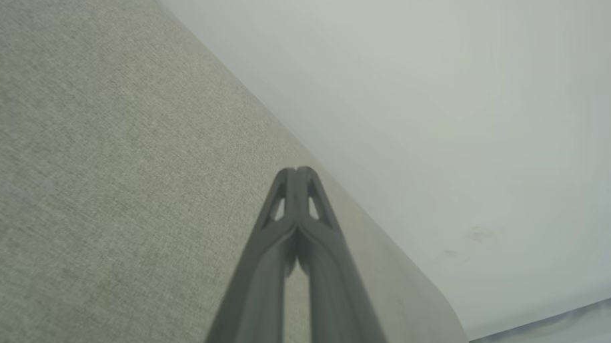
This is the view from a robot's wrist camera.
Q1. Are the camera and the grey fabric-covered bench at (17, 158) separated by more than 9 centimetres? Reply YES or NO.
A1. YES

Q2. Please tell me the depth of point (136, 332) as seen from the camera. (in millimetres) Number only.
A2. 167

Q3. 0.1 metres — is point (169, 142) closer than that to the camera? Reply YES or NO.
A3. NO

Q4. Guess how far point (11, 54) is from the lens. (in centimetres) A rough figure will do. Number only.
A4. 18

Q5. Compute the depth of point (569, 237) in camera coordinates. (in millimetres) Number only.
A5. 835

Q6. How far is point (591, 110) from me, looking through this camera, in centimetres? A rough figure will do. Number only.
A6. 63

